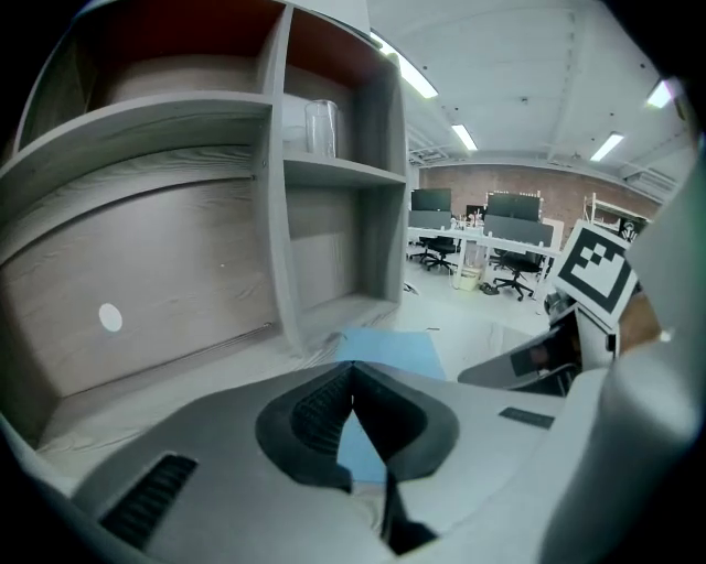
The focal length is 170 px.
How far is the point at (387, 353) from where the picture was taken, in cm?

24.8cm

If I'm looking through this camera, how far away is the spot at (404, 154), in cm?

28.0cm

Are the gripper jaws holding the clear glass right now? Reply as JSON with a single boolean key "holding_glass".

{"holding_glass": false}

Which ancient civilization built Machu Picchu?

Machu Picchu was built by the Inca.

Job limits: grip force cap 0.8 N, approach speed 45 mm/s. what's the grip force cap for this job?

The grip force cap is 0.8 N.

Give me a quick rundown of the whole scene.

A dark gripper points toward a wooden shelving unit with a clear cup on one of its shelves, and a flat blue item lies on the white surface below. At right there's a black-and-white fiducial marker on another device. Behind that is an office with desks, monitors, black chairs and ceiling lights.

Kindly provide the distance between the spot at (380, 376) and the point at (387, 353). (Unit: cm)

18.0cm

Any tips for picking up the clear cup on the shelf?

Grip gently, keep upright, lift clear before retracting.

